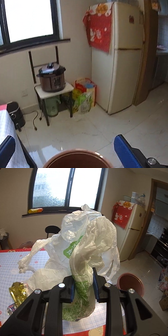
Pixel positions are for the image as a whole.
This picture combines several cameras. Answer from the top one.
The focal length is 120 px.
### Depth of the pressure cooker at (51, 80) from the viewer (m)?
1.162 m

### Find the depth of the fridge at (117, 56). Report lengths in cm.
120.2 cm

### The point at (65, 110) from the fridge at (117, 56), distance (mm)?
984 mm

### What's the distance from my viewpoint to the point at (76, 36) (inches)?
60.3 in

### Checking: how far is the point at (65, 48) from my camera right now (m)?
1.521 m

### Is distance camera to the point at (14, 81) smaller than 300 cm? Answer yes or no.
Yes

